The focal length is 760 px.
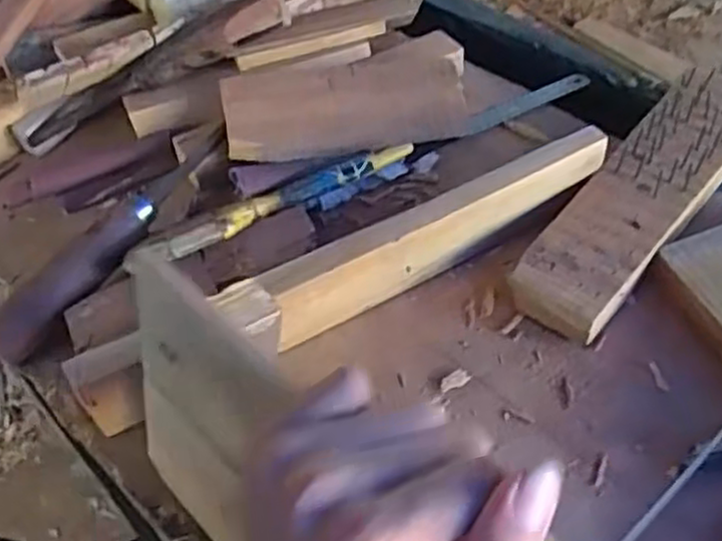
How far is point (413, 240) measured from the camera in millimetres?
460

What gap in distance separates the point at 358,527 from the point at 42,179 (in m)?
0.442

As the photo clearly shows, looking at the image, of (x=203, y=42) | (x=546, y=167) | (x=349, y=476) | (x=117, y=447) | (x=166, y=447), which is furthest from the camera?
(x=203, y=42)

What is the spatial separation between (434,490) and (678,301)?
0.927ft

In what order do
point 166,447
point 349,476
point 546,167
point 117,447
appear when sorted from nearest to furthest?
point 349,476 → point 166,447 → point 117,447 → point 546,167

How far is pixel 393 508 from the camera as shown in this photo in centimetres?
22.5

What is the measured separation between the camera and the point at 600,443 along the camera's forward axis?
15.99 inches

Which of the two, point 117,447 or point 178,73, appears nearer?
point 117,447

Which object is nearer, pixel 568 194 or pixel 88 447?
pixel 88 447

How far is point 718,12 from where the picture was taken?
5.926ft

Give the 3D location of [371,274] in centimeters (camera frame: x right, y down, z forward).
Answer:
(0.6, 0.2, 46.1)

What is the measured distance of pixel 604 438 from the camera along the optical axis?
0.408 m

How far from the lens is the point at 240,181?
531mm

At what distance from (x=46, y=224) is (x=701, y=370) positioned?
464mm

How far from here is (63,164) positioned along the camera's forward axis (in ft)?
1.906

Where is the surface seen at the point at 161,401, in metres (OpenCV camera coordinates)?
(-0.096, 0.063, 0.364)

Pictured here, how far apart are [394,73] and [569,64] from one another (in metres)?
0.177

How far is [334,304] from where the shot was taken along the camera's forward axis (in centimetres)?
46.1

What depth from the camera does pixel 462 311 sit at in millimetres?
475

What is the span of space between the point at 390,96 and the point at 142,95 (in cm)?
19.1

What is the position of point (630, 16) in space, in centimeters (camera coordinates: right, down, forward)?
(64.4, -60.7, 183.8)

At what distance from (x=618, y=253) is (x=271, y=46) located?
317mm

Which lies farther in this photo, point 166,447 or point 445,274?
point 445,274
